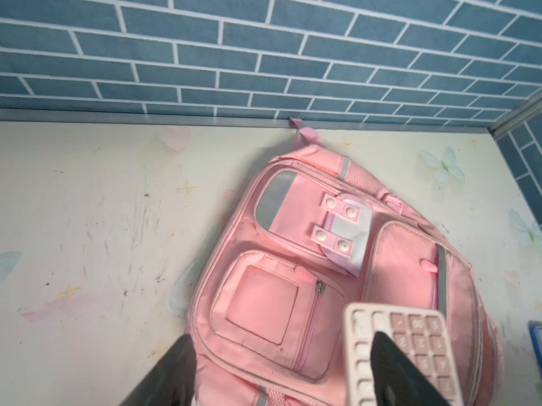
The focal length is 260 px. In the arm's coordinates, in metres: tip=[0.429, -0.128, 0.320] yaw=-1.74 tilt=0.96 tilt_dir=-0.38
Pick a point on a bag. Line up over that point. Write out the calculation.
Bag: pixel (323, 242)
Going straight down, the gripper lands at: (217, 337)
Gap right in the picture ≈ 0.131 m
Gap up in the picture ≈ 0.107 m
Picture right, in the arm's axes = (cos(yaw), sin(yaw)) = (cos(-1.74), sin(-1.74)) = (-0.168, -0.986)
Picture up, in the arm's axes = (-sin(yaw), cos(yaw)) = (0.986, -0.168)
Move = gap right * picture right + gap up * picture up = 0.131 * (-0.168, -0.986) + 0.107 * (0.986, -0.168) = (0.083, -0.147) m
Goal = tip + move = (0.429, -0.128) + (0.083, -0.147) = (0.512, -0.275) m
Distance to move = sqrt(0.083^2 + (-0.147)^2) = 0.169 m
Lined up already (within 0.02 m)? 0.169 >= 0.02, so no
